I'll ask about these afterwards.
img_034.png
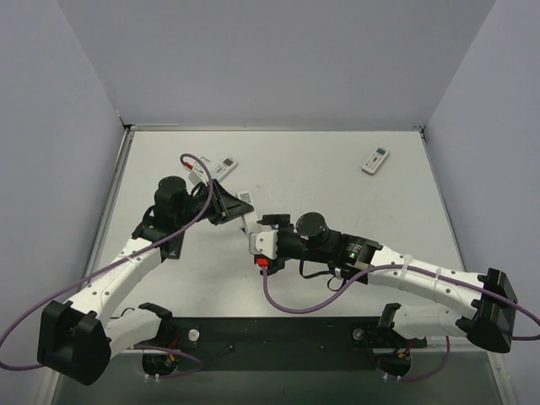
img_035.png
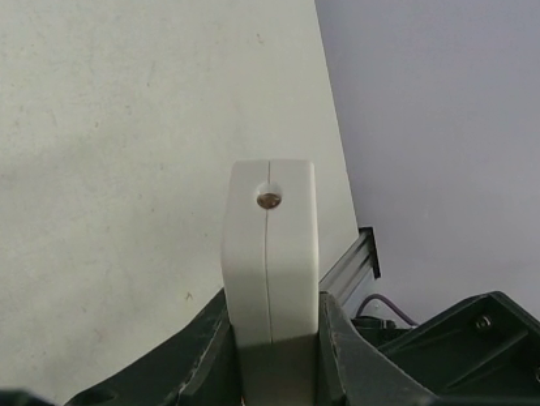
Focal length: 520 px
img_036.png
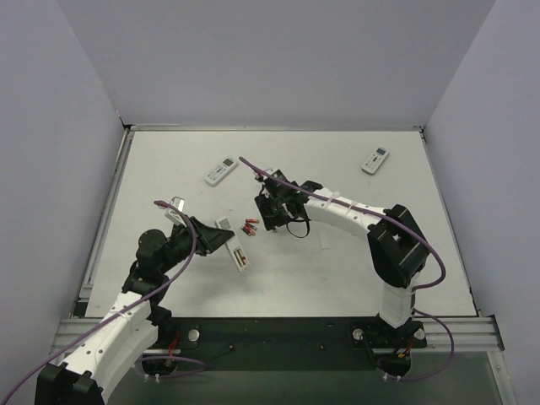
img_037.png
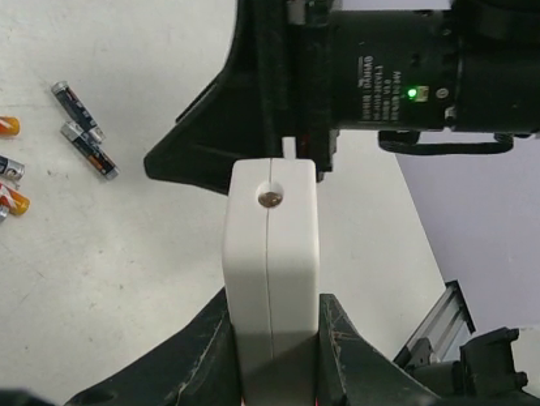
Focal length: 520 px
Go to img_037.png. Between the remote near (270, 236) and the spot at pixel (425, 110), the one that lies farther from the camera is the spot at pixel (425, 110).
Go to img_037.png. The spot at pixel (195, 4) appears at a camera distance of 0.497 m.
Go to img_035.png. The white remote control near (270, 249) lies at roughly 0.101 m from the camera.
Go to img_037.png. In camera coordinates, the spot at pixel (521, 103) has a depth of 0.217 m.
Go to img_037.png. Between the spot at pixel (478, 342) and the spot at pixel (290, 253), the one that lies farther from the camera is the spot at pixel (478, 342).
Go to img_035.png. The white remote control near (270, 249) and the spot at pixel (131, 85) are 0.357 m apart.
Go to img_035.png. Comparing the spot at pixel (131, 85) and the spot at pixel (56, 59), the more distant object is the spot at pixel (131, 85).
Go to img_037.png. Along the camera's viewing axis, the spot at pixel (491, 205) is 0.773 m out.
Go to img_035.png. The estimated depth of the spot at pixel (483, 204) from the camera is 0.759 m.
